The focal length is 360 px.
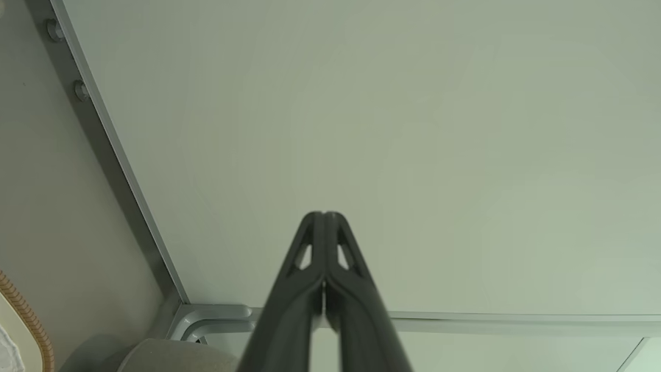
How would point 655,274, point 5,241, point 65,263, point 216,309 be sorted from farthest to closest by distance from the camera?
1. point 216,309
2. point 655,274
3. point 65,263
4. point 5,241

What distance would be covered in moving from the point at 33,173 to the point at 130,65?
0.227 m

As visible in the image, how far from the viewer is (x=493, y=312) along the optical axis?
822mm

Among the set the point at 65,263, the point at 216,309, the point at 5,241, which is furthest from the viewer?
the point at 216,309

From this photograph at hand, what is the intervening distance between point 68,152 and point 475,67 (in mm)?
678

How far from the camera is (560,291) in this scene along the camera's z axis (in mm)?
758

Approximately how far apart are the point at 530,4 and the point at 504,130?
17.6 centimetres

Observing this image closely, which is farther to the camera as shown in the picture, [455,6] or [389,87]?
[389,87]

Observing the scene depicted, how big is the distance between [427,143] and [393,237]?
0.702 ft

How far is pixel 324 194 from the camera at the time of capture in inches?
26.56

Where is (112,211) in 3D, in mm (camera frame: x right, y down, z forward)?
(-449, 52, 721)

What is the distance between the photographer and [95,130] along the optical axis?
0.676m

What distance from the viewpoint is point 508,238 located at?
69.0cm

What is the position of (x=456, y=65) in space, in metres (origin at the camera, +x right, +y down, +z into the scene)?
(0.179, -0.170, 0.524)

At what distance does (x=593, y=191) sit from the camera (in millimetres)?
611

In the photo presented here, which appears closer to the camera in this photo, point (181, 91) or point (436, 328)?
point (181, 91)

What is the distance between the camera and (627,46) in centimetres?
48.3

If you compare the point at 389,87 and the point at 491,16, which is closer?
the point at 491,16

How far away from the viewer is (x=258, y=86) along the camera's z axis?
22.29 inches

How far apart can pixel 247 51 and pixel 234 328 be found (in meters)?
0.707

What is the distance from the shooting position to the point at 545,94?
53.1 centimetres

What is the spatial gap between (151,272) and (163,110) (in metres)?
0.454

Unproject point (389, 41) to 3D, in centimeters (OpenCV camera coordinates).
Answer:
(8.4, -20.2, 51.5)
